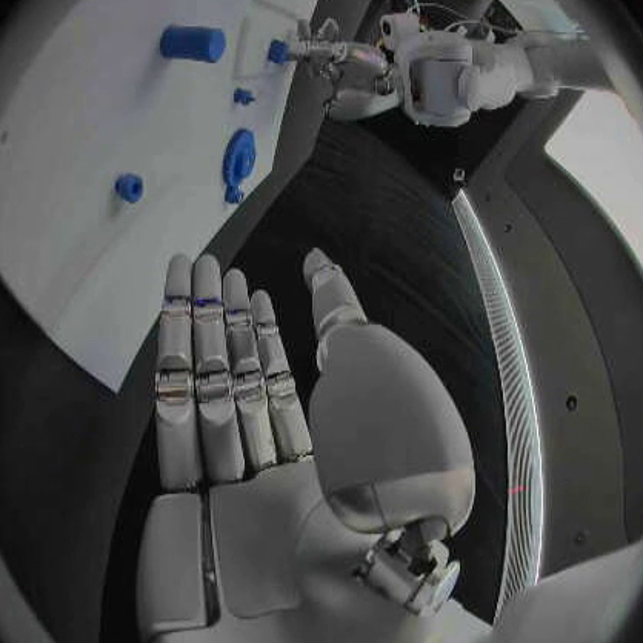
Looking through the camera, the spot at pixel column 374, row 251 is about 106.9 centimeters away.
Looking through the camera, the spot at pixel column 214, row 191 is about 20.9 centimeters away.
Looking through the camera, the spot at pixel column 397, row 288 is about 100.7 centimeters away.
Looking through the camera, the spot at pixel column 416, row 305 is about 100.4 centimeters away.
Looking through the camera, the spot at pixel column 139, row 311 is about 15.1 centimeters away.
